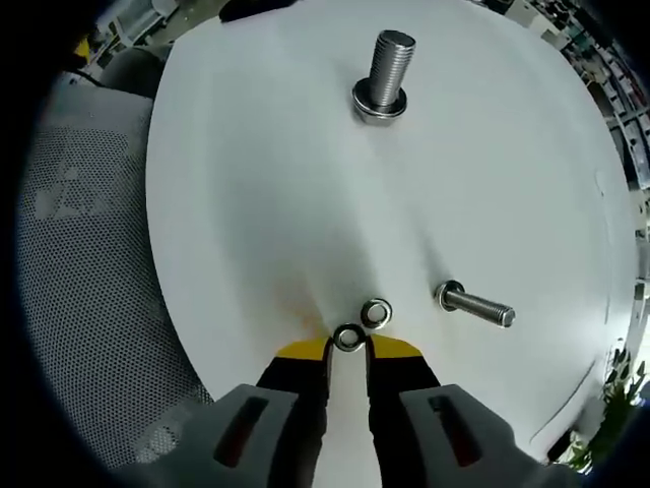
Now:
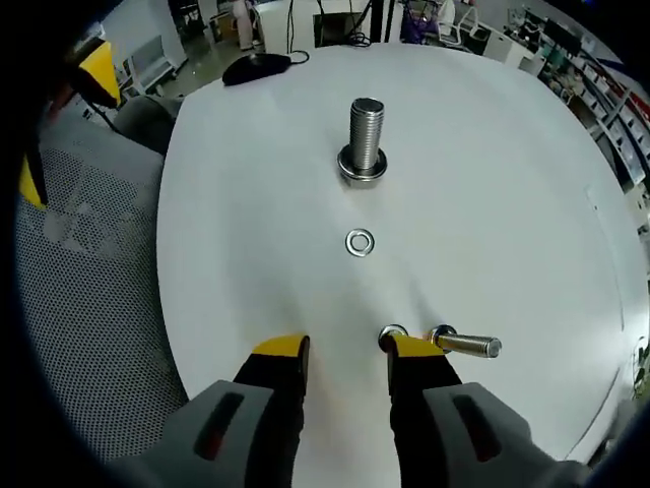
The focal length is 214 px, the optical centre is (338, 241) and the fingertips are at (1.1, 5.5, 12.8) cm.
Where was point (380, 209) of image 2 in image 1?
[395, 151]
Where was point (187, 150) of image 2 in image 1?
[180, 90]
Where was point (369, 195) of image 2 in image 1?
[385, 134]
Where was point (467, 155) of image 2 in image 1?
[487, 107]
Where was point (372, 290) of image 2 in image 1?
[382, 240]
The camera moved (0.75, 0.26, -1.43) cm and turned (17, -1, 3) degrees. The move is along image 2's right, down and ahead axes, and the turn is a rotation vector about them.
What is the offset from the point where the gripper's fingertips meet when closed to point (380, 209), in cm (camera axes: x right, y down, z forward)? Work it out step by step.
Match in image 1: (395, 151)
Lens distortion: too large to triangulate
Depth by eye: about 15.5 cm
Right of the camera = (x - centre x) * depth / focal length = (380 - 338) * 15.5 / 214 = 3.0 cm
Down from the camera = (y - centre y) * depth / focal length = (209 - 241) * 15.5 / 214 = -2.3 cm
Offset = (right, down, depth) - fingertips = (3.0, -2.3, 15.5) - (1.1, 5.5, 12.8) = (1.9, -7.8, 2.7) cm
If I closed now, would that point be between the fingertips? no
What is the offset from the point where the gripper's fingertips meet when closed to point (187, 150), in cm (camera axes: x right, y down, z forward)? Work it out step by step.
Match in image 1: (180, 90)
Lens distortion: too large to triangulate
Depth by eye: about 19.0 cm
Right of the camera: about -18.0 cm
Down from the camera: about -10.7 cm
Offset = (right, down, depth) - fingertips = (-18.0, -10.7, 19.0) - (1.1, 5.5, 12.8) = (-19.1, -16.2, 6.2) cm
If I closed now, would that point be between the fingertips? no
